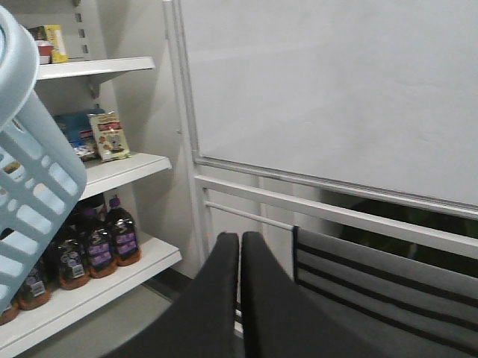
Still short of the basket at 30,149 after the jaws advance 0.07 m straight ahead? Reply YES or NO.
YES

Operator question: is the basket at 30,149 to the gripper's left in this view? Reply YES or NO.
YES

